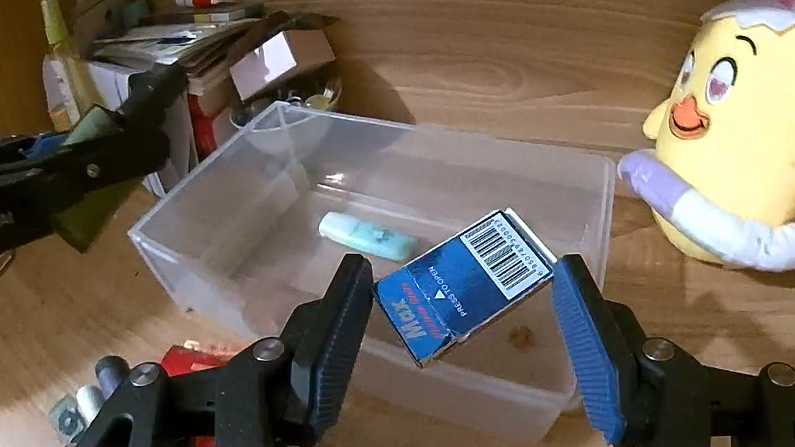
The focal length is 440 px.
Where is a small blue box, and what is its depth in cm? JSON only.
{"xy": [472, 277], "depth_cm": 12.2}
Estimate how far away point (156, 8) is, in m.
0.419
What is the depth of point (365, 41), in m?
0.393
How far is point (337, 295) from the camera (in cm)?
9.5
